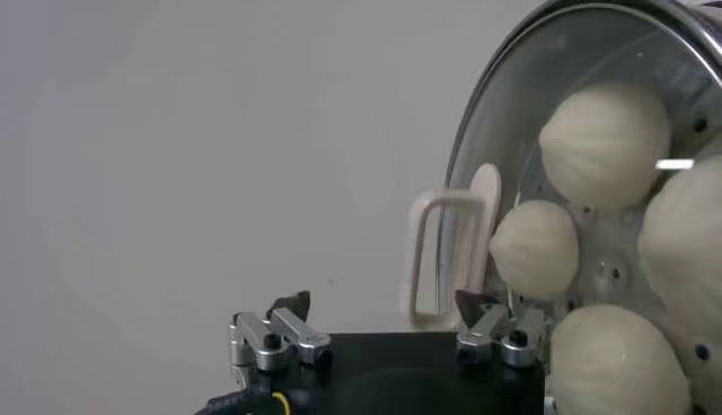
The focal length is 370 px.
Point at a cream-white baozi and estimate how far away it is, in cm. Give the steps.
Location: (605, 135)
Edge pixels: (605, 82), (605, 209)
Apparent span = 209 - 82 = 127 px
Physical span ≈ 7.4 cm
Distance from the camera = focal length * physical span / apparent span = 370 * 7.4 / 127 = 21.6 cm
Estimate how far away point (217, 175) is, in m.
0.500
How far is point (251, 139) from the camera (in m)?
0.499
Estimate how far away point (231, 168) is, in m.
0.500
